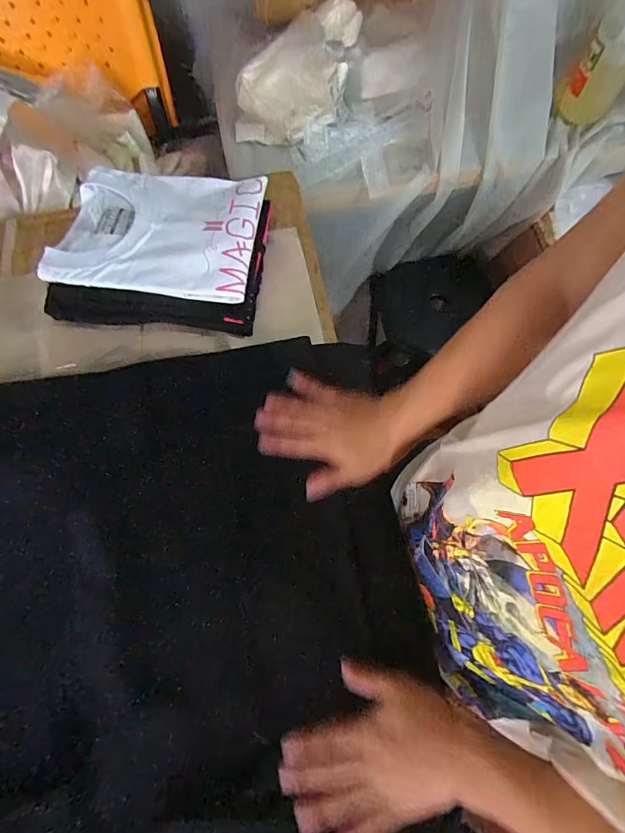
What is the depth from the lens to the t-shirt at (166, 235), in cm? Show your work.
Edge pixels: (46, 247), (249, 271)
Physical size across the view ~ 26.9 cm
Size in the image = sqrt((249 - 46)**2 + (271 - 247)**2) = 204 px
Focal length ~ 410 px
Distance = focal length * physical size / size in the image = 410 * 26.9 / 204 = 54.1 cm
